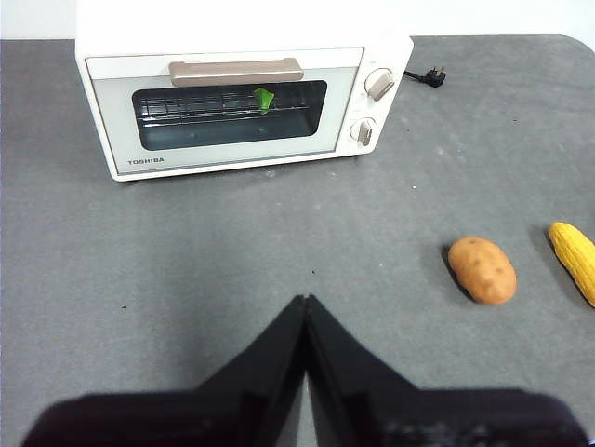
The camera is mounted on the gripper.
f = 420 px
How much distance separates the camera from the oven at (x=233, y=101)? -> That's 51.4 cm.
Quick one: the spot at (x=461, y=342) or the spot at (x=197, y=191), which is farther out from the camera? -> Probably the spot at (x=197, y=191).
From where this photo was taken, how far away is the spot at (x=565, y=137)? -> Depth: 77.7 cm.
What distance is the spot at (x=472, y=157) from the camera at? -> Its depth is about 70.3 cm.
